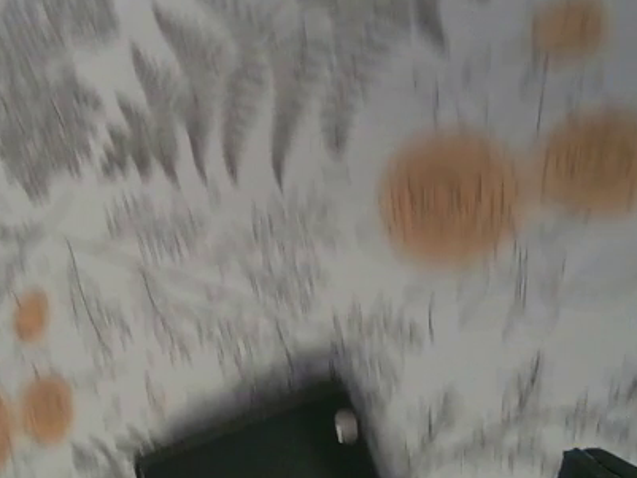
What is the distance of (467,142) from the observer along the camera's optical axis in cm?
20.6

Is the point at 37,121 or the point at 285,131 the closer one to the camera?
the point at 285,131

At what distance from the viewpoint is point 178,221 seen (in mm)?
245

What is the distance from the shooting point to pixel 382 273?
211 millimetres

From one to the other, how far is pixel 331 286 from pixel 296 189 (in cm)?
3.4

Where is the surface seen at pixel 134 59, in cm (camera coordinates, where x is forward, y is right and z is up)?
(26.4, -7.3, 7.1)

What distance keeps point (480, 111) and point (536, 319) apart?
0.061m

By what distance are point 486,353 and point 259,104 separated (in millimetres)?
111

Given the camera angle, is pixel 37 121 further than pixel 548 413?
Yes

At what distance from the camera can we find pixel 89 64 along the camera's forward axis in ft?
0.897

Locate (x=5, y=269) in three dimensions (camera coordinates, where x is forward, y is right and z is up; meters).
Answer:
(0.280, -0.135, -0.013)

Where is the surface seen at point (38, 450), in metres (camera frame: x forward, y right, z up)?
(0.260, -0.112, -0.085)

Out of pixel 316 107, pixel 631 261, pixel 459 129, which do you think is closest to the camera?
pixel 631 261

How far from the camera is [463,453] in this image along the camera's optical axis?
0.642 feet

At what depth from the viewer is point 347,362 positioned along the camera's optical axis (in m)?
0.212

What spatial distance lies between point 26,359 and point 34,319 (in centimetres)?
1.7

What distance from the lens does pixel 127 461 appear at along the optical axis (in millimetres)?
242

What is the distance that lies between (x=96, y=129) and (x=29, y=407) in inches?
4.59

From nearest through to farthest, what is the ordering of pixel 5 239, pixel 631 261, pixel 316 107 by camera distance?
pixel 631 261
pixel 316 107
pixel 5 239

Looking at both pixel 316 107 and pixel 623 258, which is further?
pixel 316 107

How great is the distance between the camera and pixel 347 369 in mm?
212

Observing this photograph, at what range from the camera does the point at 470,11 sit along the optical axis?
0.210 m

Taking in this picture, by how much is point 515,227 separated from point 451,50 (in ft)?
0.188
